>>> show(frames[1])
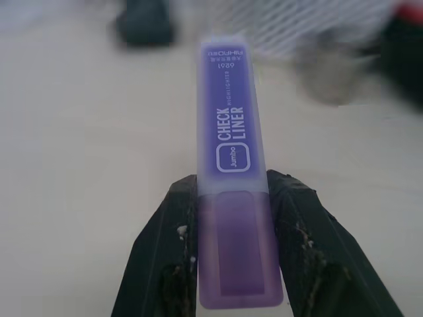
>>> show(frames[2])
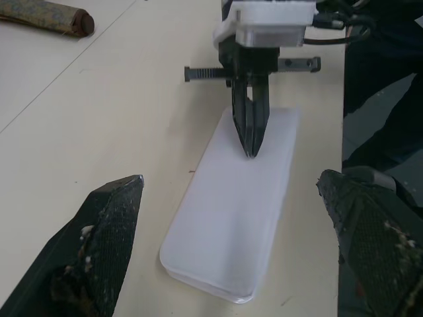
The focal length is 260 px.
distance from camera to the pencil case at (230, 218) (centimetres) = 25
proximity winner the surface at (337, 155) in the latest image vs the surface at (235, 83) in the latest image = surface at (235, 83) in the latest image
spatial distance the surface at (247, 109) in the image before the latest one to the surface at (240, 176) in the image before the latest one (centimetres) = 3
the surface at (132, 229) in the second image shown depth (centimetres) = 9
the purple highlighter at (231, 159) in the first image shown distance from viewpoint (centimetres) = 9
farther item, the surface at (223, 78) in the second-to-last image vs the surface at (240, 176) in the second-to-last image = surface at (223, 78) in the second-to-last image
